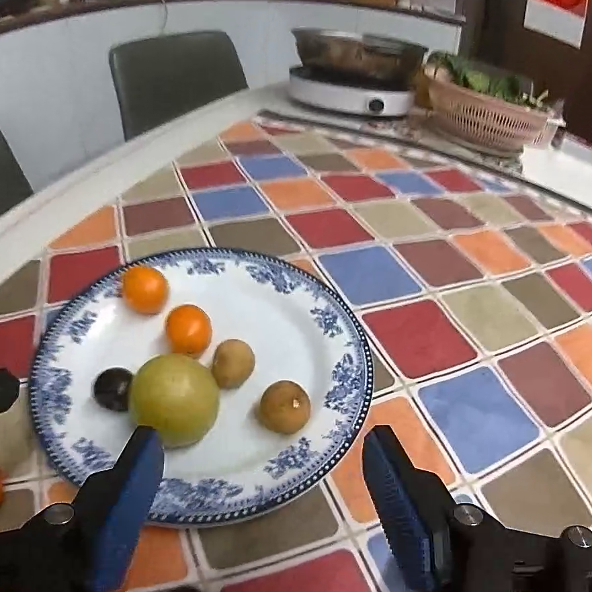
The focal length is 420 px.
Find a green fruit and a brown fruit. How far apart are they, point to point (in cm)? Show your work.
Green fruit: at (173, 392), depth ≈ 19.9 cm
Brown fruit: at (284, 410), depth ≈ 21.4 cm
Difference in the image plane ≈ 5.7 cm
Depth difference = 21.4 − 19.9 = 1.5 cm
Distance = √(difference in the image plane² + depth difference²) = √(5.7² + 1.5²) = 5.9 cm
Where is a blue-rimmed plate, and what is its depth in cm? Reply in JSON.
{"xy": [303, 334], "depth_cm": 27.8}
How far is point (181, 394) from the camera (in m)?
0.200
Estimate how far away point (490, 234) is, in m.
0.396
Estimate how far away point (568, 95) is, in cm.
148.4
